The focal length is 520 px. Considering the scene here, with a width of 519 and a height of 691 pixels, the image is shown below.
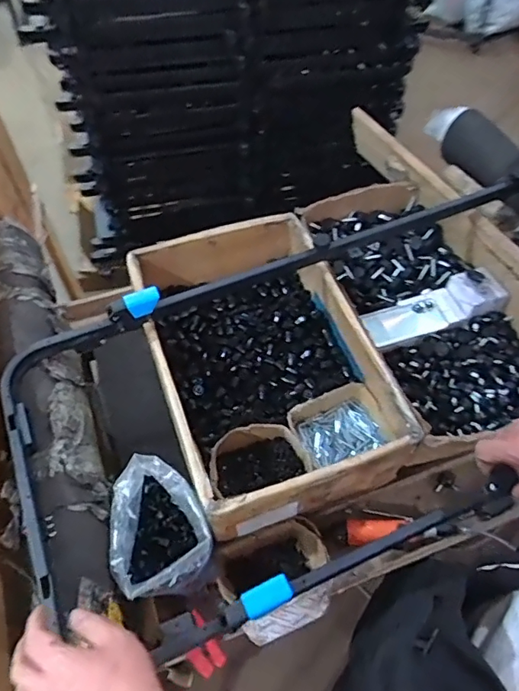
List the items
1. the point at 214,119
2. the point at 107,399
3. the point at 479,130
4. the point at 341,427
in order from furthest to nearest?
the point at 214,119
the point at 479,130
the point at 107,399
the point at 341,427

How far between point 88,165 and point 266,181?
630mm

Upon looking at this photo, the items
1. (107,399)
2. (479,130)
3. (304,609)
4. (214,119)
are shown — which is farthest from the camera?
(214,119)

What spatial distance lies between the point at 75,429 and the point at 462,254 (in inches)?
34.38

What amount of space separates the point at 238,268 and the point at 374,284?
287 millimetres

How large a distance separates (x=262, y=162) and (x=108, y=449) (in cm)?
115.0

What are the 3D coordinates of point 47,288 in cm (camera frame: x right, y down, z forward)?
(-39.4, -10.6, 96.3)

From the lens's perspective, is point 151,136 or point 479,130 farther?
point 151,136

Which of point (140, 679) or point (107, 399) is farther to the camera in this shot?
point (107, 399)

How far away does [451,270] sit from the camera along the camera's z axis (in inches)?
42.46

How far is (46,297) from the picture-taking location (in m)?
0.940

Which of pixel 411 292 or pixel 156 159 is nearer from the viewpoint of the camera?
pixel 411 292

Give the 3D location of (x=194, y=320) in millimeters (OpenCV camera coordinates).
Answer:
(-132, -50, 1049)

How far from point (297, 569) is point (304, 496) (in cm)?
17.2

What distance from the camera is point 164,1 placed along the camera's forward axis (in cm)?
140.2

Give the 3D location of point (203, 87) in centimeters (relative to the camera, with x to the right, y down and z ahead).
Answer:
(-16.9, -77.7, 155.6)

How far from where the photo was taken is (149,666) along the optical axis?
479mm

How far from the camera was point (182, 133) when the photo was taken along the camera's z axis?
5.531 ft

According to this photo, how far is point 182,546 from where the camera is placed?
76.6 centimetres

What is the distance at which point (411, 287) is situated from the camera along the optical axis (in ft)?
3.603

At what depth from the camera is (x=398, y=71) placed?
5.230 feet

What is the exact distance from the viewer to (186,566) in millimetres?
703

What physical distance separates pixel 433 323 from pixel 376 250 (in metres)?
0.204
